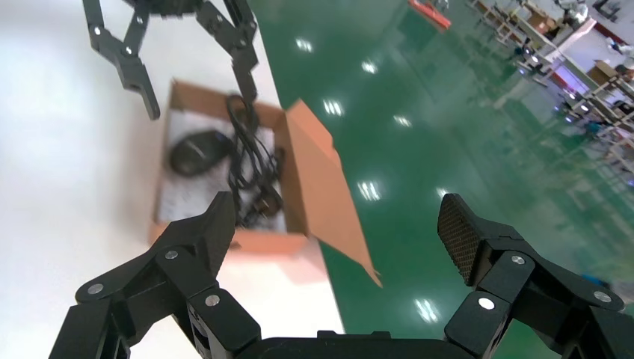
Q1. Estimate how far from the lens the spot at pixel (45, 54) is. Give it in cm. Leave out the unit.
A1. 44.6

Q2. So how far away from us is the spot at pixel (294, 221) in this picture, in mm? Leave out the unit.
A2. 438

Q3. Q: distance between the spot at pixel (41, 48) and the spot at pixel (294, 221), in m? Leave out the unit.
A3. 0.427

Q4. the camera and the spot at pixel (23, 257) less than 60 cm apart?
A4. yes

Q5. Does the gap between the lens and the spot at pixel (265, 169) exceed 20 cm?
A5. yes

